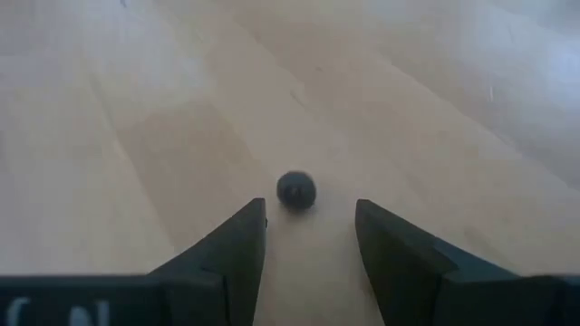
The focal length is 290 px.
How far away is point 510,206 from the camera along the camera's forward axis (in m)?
0.116

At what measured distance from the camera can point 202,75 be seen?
16.7 centimetres

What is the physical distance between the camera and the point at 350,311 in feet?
0.324

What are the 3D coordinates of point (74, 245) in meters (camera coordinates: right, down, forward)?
(-0.086, 0.033, 0.116)

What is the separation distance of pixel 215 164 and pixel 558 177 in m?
0.147

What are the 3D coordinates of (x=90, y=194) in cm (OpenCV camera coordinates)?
(-8.8, 1.4, 12.8)

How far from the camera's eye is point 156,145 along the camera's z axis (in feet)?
0.463

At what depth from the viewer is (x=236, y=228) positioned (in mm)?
77

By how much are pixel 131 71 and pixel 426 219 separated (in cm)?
17.5

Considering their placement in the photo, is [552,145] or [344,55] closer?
[552,145]

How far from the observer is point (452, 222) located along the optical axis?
11.4 centimetres

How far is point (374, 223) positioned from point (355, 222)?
2.6cm

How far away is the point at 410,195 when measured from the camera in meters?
0.121

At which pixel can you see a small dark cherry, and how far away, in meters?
(296, 189), 0.113 meters

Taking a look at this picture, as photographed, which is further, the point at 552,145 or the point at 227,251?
the point at 552,145

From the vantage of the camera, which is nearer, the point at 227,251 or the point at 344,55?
the point at 227,251

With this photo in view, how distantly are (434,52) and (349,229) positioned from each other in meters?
0.120

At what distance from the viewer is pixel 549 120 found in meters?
0.138
